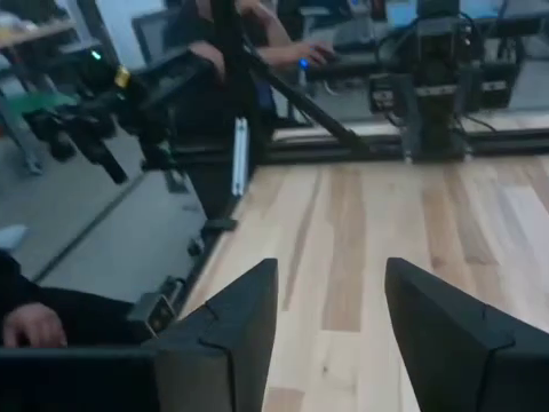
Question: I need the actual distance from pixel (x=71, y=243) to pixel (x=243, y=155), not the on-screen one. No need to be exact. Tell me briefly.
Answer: ~1.76 metres

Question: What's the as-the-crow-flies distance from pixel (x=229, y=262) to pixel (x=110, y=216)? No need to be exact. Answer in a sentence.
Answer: It comes to 1.95 metres.

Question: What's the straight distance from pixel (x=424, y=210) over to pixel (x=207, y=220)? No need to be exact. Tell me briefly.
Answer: Somewhere around 0.36 metres.

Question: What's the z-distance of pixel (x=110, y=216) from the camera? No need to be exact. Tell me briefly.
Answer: 2.27 metres or so.

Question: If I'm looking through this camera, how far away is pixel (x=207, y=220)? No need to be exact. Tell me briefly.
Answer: Estimated at 0.64 metres.

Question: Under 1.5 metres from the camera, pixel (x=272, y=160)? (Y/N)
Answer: Y

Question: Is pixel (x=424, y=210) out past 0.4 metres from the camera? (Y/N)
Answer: Y

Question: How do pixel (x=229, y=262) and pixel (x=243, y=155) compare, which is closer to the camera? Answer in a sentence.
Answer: The nearer one is pixel (x=229, y=262).

